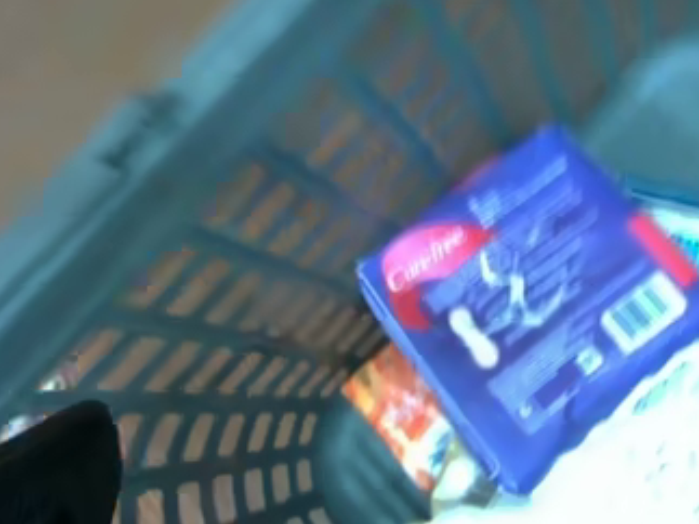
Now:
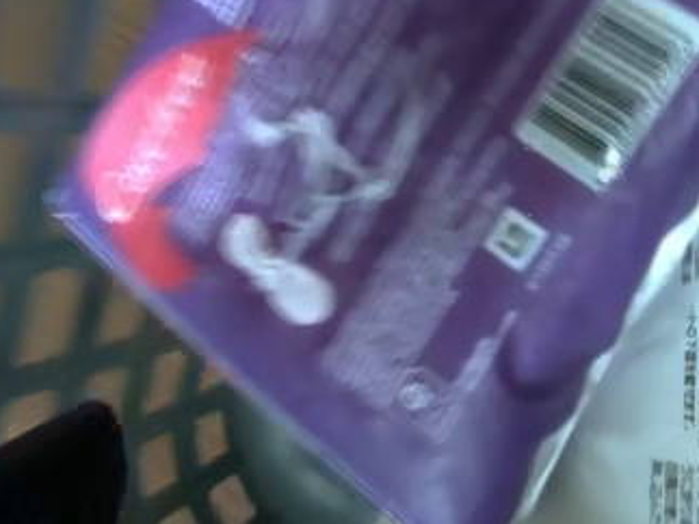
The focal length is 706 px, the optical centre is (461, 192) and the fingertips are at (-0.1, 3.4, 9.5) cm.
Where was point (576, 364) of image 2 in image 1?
[592, 422]
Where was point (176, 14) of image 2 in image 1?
[455, 207]
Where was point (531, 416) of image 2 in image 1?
[565, 439]
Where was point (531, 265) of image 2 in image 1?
[592, 373]
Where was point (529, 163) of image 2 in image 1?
[603, 331]
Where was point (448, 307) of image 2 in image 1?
[552, 377]
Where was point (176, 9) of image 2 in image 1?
[456, 205]
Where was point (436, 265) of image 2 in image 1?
[551, 359]
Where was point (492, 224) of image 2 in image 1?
[581, 350]
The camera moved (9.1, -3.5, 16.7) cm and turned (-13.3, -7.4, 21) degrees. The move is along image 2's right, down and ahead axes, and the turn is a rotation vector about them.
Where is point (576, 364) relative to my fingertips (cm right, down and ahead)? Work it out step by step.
In image 1: (592, 422)
Lens distortion: small
Corrected for the turn = (592, 422) rotated by (13.3, 7.4, -21) degrees = (726, 181)
Disparity in y = 181 − 364 = -183 px
Pixels from centre = 181 − 192 = -11 px
Depth = (focal length × move down − pixels from centre × move ahead) ÷ disparity = (706 × (-3.5) − (-11) × 16.7) ÷ (-183) = (-2471 − (-183.7)) ÷ (-183) = -2287.3 ÷ (-183) = 12.5 cm
Right of the camera = (x − centre x) × depth ÷ focal length = (576 − 461) × 12.5 ÷ 706 = 2.0 cm
Down from the camera = (y − centre y) × depth ÷ focal length = (364 − 192) × 12.5 ÷ 706 = 3.0 cm
Offset = (right, down, depth) − fingertips = (2.0, 3.0, 12.5) − (-0.1, 3.4, 9.5) = (2.1, -0.4, 3.0) cm
Is that point where the fingertips would close? no
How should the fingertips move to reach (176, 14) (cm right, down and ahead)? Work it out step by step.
In image 1: (455, 207)
Lens distortion: small
Corrected for the turn = (455, 207) rotated by (13.3, 7.4, -21) degrees = (521, 28)
Disparity in x = 521 − 176 = 345 px
Pixels from centre = 521 − 461 = 60 px
Depth = (focal length × move right − pixels from centre × move ahead) ÷ disparity = (706 × 9.1 − 60 × 16.7) ÷ 345 = (6424.6 − 1002) ÷ 345 = 5422.6 ÷ 345 = 15.7 cm
Right of the camera = (x − centre x) × depth ÷ focal length = (176 − 461) × 15.7 ÷ 706 = -6.3 cm
Down from the camera = (y − centre y) × depth ÷ focal length = (14 − 192) × 15.7 ÷ 706 = -4.0 cm
Offset = (right, down, depth) − fingertips = (-6.3, -4.0, 15.7) − (-0.1, 3.4, 9.5) = (-6.2, -7.4, 6.2) cm
Is that point where the fingertips would close? no
